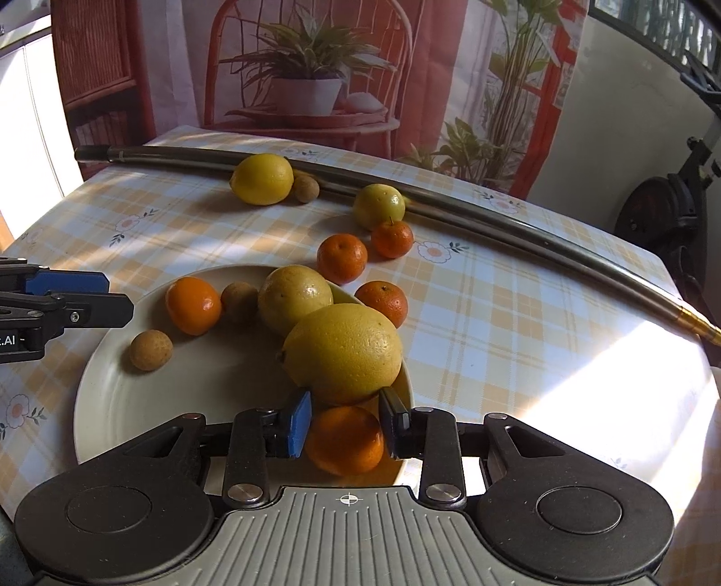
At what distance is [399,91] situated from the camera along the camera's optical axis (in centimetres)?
60.8

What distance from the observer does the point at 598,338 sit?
244mm

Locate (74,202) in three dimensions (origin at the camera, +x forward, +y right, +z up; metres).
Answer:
(0.333, -0.375, 0.156)

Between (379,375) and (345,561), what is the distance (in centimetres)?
12.1

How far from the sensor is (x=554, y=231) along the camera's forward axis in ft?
1.167

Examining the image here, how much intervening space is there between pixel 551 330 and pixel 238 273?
253mm

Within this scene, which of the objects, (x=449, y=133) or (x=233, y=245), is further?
(x=449, y=133)

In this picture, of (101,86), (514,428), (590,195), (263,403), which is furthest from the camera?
(590,195)

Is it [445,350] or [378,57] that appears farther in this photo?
[378,57]

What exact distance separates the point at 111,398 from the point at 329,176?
0.286m

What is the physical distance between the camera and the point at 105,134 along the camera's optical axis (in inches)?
19.07

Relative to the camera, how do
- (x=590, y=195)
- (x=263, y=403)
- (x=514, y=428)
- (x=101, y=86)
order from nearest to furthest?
(x=514, y=428)
(x=263, y=403)
(x=101, y=86)
(x=590, y=195)

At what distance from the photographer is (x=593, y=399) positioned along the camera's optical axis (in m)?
0.204

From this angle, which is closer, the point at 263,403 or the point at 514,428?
the point at 514,428

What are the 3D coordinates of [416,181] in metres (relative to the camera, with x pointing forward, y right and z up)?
(0.391, 0.089, 0.166)

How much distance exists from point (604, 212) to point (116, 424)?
5.237 feet

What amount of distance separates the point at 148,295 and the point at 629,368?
40.0 centimetres

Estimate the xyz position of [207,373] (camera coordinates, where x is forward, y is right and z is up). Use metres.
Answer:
(0.195, -0.085, -0.036)

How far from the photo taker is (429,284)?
269mm

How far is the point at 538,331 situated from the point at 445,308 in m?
0.084

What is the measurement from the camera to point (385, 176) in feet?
1.294

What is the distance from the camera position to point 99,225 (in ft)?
0.982

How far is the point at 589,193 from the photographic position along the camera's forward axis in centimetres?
104.4
